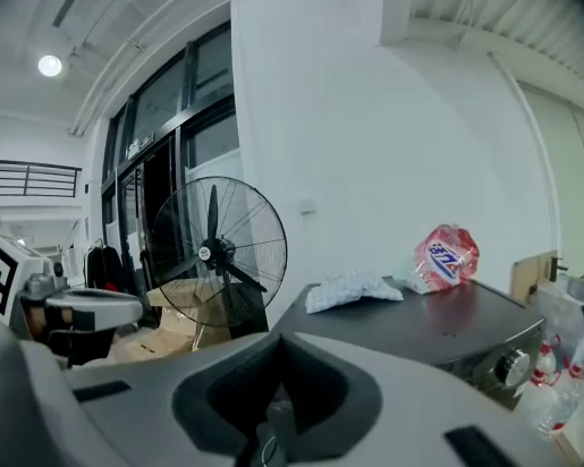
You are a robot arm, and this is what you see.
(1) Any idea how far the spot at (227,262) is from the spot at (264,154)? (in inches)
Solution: ~29.1 in
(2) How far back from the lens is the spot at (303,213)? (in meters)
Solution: ~1.026 m
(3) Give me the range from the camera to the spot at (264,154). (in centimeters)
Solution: ~108.6 cm
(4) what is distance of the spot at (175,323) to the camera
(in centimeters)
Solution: ~107.4 cm
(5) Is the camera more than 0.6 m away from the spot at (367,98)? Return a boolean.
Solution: True
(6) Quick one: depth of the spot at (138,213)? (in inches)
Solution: ~73.4 in
